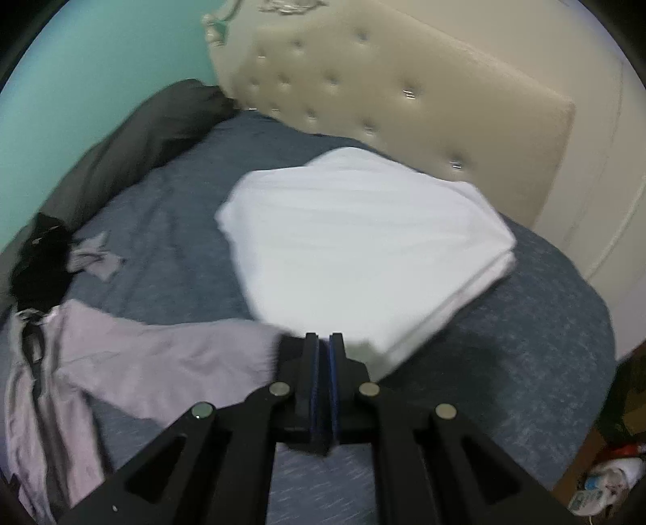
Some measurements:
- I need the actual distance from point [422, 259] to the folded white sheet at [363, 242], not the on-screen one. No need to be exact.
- 2 inches
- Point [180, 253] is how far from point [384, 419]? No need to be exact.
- 16 inches
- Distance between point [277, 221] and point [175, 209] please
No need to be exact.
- 15 inches
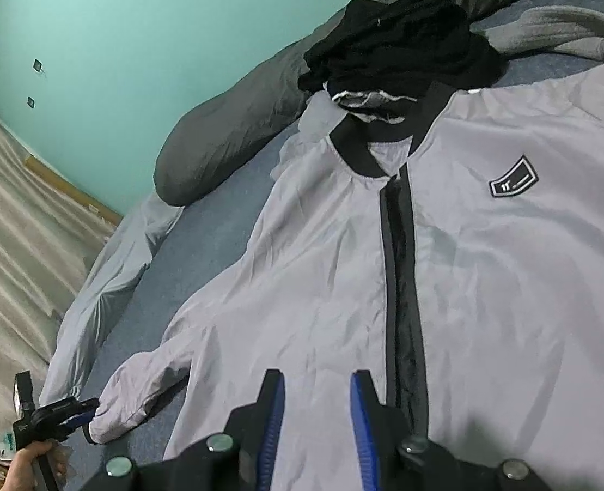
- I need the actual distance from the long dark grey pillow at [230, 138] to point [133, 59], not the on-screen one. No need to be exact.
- 26 inches
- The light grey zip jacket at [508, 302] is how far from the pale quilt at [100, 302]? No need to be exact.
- 42 inches
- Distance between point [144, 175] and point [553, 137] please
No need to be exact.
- 62 inches
